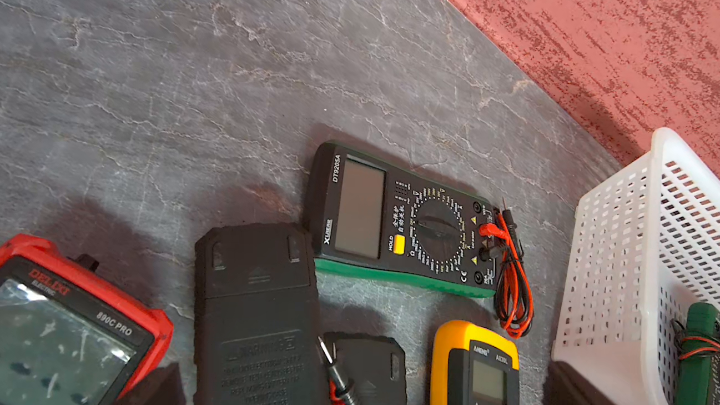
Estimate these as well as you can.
What's the forward offset of the black face-down multimeter at (257, 360) from the fingertips along the tool axis?
=> 64 millimeters.
In image terms, is the black face-down multimeter at (257, 360) left of the end effector? Reply YES or NO.
=> YES.
